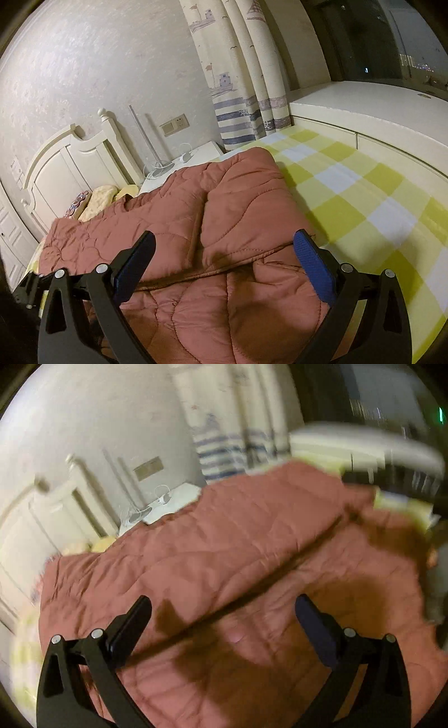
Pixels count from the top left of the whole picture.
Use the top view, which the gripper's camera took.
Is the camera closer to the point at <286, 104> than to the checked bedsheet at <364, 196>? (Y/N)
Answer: N.
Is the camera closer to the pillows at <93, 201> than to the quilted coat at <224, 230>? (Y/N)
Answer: N.
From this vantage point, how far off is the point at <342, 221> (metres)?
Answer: 0.148 m.
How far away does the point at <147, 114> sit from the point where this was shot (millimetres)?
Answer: 865 mm.
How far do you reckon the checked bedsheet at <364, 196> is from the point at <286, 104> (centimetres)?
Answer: 30.3 cm.
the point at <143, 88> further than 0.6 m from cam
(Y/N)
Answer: Y.
